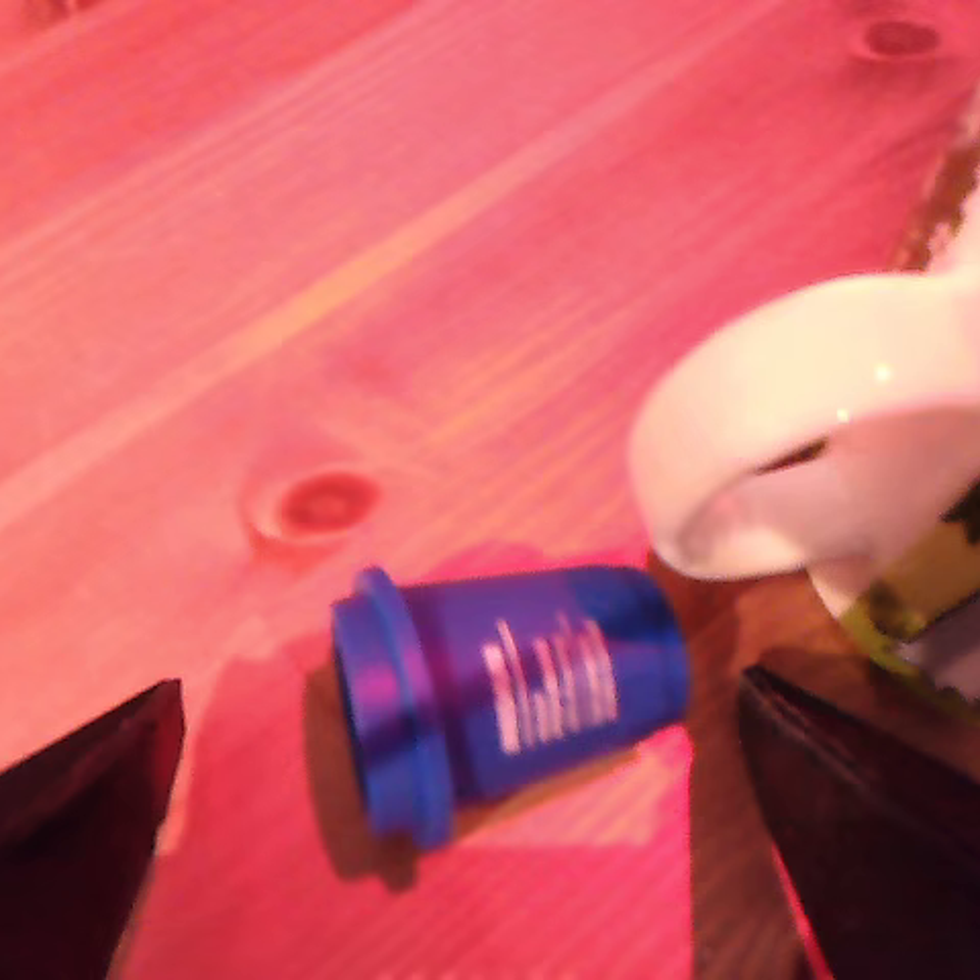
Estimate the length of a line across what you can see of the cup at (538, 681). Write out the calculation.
Real size ~ 4.5 cm
Edges: (347, 717), (684, 654)
Apparent size = sqrt((684 - 347)**2 + (717 - 654)**2) = 343 px
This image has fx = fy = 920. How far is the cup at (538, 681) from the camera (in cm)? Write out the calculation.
Distance from the camera = focal length * real size / apparent size = 920 * 4.5 / 343 = 12.1 cm
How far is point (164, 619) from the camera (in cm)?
14.8
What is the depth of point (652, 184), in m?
0.181
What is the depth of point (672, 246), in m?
0.175
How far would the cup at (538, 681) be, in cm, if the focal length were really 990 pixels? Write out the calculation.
Distance from the camera = focal length * real size / apparent size = 990 * 4.5 / 343 = 13.0 cm
